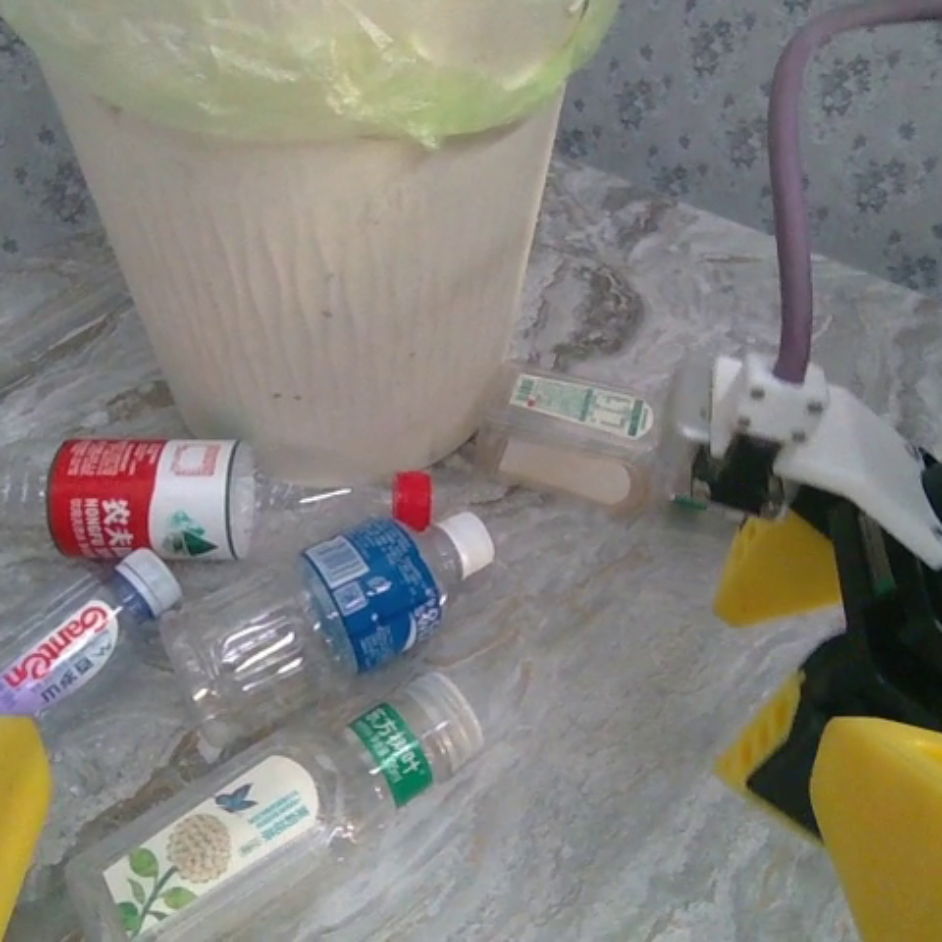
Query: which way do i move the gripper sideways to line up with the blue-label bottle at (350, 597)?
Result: left
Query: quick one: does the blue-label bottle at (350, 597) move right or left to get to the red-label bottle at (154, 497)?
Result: left
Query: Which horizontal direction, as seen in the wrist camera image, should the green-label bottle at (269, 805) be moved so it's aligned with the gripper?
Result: right
